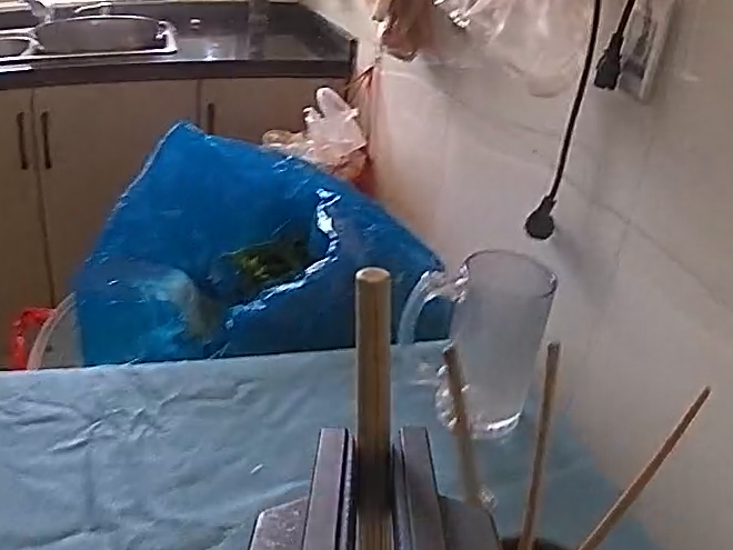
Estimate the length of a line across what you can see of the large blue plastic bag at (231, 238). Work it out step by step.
True span ≈ 39.1 cm
Endpoints: (95, 247), (404, 227)
Apparent span = √((404 - 95)² + (247 - 227)²) = 310 px
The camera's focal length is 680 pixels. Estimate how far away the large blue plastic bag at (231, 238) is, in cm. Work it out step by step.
Depth = focal length × true span / apparent span = 680 × 39.1 / 310 = 85.8 cm
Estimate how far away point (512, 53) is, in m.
0.70
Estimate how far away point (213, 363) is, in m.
0.63
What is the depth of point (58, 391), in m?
0.56
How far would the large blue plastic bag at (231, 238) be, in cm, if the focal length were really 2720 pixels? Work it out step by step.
Depth = focal length × true span / apparent span = 2720 × 39.1 / 310 = 343.1 cm
